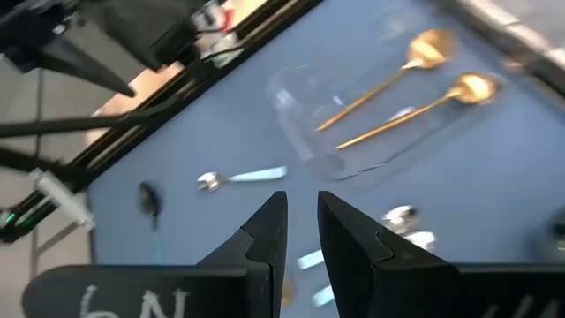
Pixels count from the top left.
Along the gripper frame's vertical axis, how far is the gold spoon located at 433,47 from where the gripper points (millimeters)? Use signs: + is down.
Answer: -58
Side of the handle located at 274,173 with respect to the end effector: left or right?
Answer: left
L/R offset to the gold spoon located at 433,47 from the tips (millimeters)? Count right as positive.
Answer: 188
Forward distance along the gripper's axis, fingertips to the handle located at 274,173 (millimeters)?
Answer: 301
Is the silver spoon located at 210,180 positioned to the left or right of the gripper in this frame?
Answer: left
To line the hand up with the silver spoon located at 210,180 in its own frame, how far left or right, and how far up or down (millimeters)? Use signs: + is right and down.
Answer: [-128, 150]
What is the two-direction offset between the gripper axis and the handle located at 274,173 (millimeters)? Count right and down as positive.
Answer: [-21, 121]
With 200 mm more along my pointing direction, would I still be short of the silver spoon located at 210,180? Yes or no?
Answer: yes
